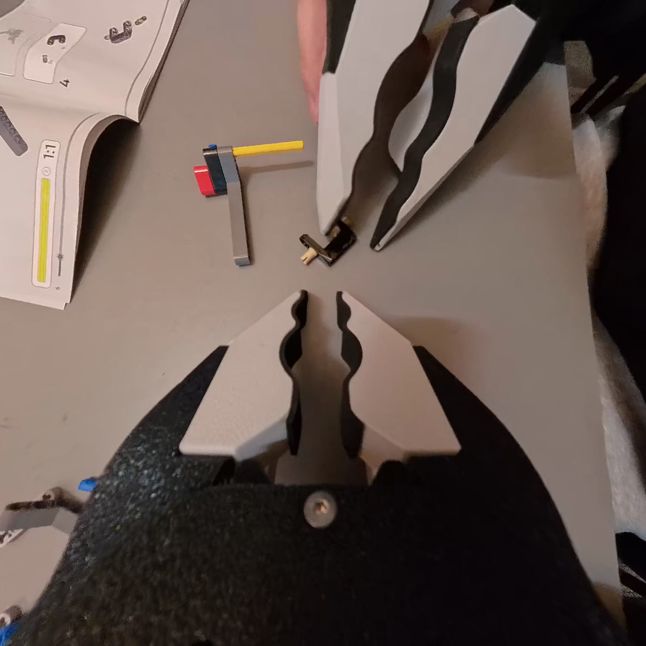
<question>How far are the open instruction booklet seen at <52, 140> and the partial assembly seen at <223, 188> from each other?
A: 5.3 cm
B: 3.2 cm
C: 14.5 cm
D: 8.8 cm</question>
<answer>D</answer>
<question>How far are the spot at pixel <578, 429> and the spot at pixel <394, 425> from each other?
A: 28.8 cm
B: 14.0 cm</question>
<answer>B</answer>
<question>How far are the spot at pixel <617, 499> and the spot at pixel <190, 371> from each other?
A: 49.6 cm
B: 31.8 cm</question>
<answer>B</answer>
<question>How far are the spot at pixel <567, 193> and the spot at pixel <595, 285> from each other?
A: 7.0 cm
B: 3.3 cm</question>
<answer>A</answer>
